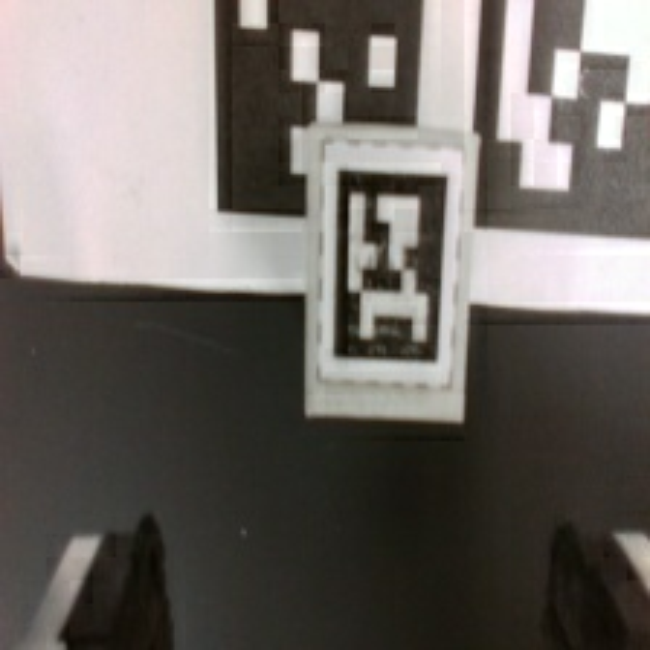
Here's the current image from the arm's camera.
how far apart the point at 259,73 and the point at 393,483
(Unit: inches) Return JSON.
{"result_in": 2.7}

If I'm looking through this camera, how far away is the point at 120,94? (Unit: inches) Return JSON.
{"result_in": 4.3}

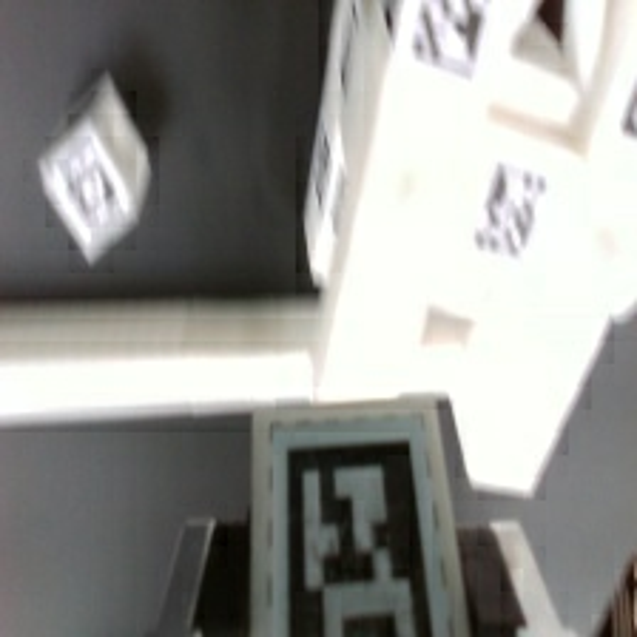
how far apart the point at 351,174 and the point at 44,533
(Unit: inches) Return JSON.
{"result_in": 13.5}

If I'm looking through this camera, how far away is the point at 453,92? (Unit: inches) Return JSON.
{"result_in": 5.4}

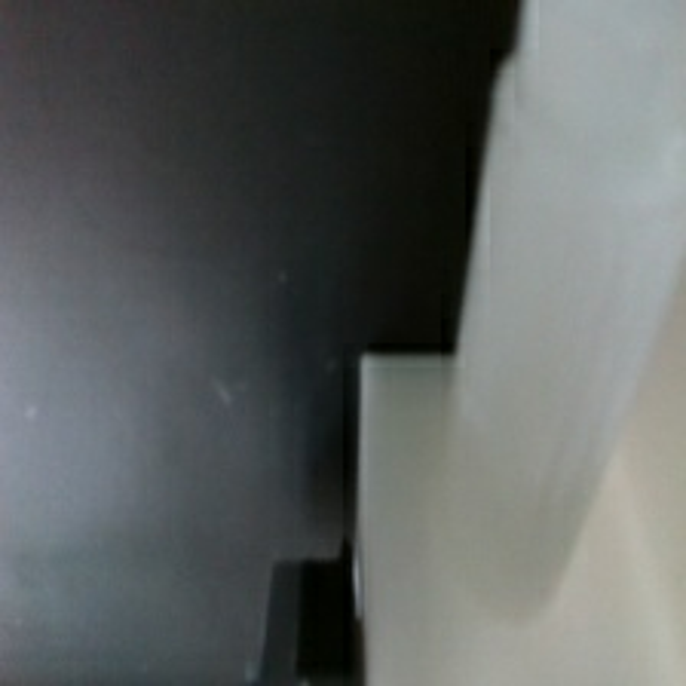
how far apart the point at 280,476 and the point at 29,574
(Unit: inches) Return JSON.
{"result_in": 1.9}

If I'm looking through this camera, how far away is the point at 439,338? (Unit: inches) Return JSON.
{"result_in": 2.5}

